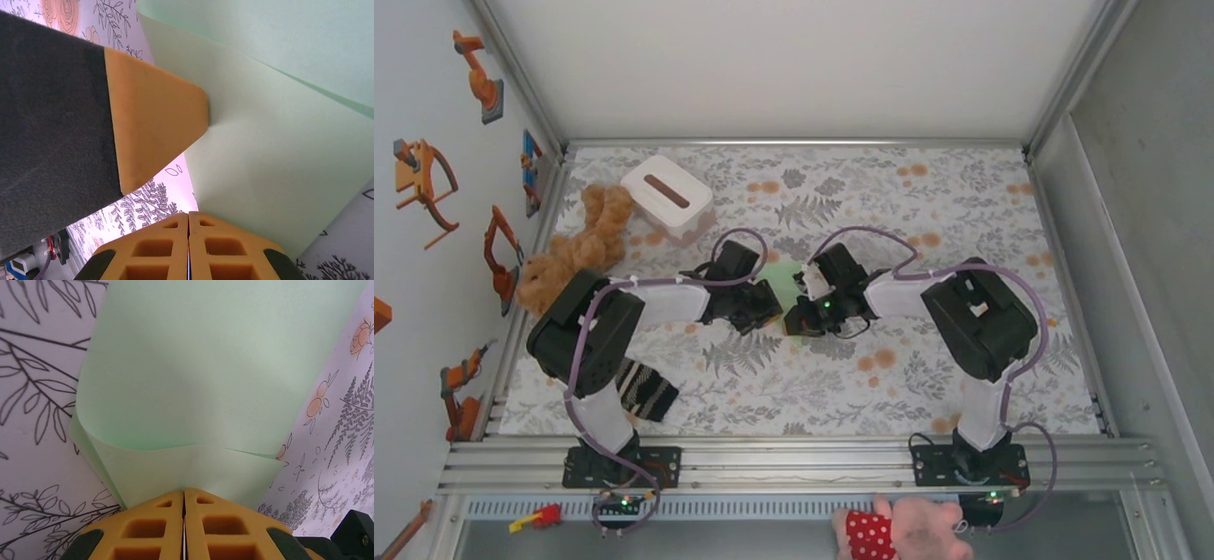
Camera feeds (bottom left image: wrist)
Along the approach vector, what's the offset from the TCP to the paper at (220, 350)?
8 millimetres
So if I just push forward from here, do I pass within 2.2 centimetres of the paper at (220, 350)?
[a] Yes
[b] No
b
